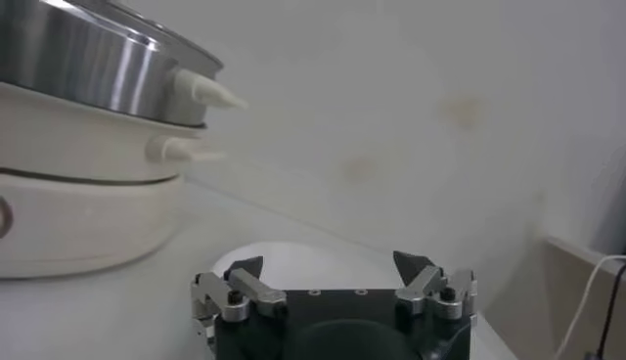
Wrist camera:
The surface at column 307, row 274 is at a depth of 418 millimetres.
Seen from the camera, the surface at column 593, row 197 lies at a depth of 627 millimetres.
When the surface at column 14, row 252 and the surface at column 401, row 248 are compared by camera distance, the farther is the surface at column 401, row 248.
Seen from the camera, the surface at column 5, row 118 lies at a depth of 218 millimetres.
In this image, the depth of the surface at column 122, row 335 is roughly 240 millimetres.
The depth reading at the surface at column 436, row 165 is 631 millimetres.
